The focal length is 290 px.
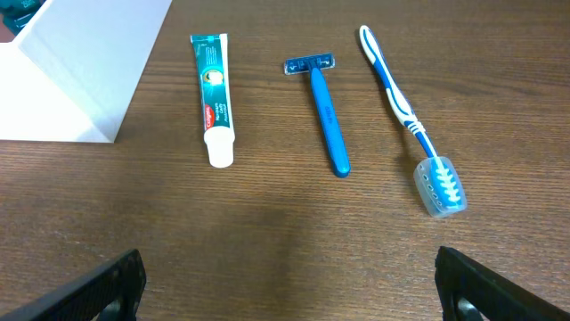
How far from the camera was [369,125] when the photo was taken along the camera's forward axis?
0.737 ft

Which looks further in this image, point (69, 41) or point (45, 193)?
point (45, 193)

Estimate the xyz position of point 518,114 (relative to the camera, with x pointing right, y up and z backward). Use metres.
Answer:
(0.185, 0.035, -0.223)

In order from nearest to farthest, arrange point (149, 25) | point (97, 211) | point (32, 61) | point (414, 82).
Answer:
1. point (32, 61)
2. point (97, 211)
3. point (414, 82)
4. point (149, 25)

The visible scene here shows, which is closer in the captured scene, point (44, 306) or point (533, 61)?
point (44, 306)

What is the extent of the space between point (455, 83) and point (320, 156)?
0.137 metres

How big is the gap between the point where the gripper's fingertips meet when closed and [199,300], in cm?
10.1

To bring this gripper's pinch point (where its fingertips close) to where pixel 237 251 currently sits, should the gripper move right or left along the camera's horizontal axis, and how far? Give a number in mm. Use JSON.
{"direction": "left", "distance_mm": 28}

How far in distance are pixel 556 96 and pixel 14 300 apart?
1.344 ft

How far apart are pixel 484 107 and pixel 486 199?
0.266 feet

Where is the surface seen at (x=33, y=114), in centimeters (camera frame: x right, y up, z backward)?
(-17.1, 3.1, -19.7)

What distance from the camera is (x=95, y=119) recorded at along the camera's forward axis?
0.673 ft

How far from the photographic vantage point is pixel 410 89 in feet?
0.789

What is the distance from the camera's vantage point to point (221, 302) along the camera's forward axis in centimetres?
16.8

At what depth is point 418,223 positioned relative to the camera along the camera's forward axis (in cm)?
18.6

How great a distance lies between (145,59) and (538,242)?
1.092ft

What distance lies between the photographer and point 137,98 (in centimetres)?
25.0

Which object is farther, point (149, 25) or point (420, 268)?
point (149, 25)

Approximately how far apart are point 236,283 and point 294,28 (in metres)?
0.238

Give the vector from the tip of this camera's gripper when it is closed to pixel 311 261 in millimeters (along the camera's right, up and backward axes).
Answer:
(18, -28, -83)

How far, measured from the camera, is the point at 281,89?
24.7cm

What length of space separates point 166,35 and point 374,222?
0.864 feet

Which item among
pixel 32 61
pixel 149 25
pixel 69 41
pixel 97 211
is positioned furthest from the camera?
pixel 149 25

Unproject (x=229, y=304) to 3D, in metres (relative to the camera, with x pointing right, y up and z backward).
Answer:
(-0.031, -0.085, -0.168)

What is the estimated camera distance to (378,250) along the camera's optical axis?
0.587ft

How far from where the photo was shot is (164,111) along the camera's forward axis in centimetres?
24.1

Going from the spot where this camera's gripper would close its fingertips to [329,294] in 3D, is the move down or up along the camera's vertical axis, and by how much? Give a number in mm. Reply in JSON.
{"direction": "down", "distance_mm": 44}
